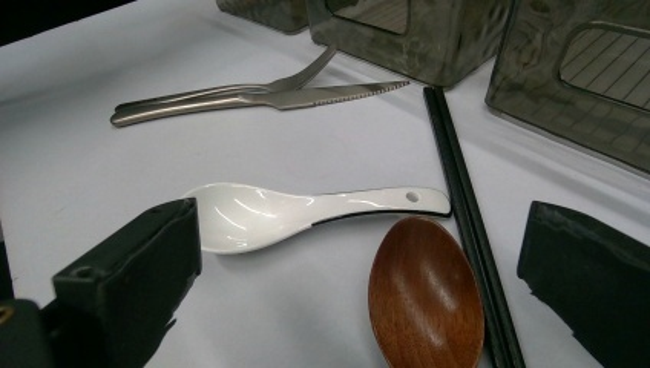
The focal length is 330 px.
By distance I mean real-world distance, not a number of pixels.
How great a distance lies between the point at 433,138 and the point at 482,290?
3.81 inches

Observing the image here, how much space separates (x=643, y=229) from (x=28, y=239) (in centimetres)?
31.7

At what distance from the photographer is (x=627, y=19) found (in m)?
0.135

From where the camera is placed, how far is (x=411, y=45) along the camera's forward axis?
22.6 centimetres

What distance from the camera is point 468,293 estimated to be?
126mm

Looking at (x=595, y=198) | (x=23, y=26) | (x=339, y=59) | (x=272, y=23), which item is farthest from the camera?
(x=23, y=26)

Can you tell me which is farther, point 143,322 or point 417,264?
point 417,264

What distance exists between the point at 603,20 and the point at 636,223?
0.292ft

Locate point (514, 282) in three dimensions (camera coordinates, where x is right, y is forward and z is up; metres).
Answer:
(0.077, 0.135, -0.040)

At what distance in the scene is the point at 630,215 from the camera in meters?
0.148

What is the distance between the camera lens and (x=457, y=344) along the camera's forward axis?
118mm

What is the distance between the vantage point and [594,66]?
0.223 meters

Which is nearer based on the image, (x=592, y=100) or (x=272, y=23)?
(x=592, y=100)

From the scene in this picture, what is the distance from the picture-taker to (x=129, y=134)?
254 mm

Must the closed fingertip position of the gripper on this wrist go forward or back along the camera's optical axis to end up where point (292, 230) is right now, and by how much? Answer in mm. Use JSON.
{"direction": "forward", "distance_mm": 45}

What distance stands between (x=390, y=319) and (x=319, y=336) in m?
0.029

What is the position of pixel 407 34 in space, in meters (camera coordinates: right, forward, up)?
(0.055, 0.224, 0.101)

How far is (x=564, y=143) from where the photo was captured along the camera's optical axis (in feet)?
0.598

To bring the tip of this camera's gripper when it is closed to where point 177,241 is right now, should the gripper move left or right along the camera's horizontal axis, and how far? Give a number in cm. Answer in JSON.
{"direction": "left", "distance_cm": 4.1}

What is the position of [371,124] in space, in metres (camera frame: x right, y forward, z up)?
(0.031, 0.218, 0.039)

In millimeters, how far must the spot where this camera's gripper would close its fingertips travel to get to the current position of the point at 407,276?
45

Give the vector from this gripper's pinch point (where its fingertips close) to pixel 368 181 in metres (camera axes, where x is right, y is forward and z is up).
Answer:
(0.016, 0.073, 0.008)

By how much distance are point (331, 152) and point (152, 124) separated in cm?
14.9

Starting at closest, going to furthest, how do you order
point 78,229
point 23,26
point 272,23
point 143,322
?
point 143,322, point 78,229, point 272,23, point 23,26

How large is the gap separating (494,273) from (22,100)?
42.5 centimetres

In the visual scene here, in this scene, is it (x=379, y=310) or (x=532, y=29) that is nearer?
(x=379, y=310)

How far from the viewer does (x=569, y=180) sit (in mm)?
167
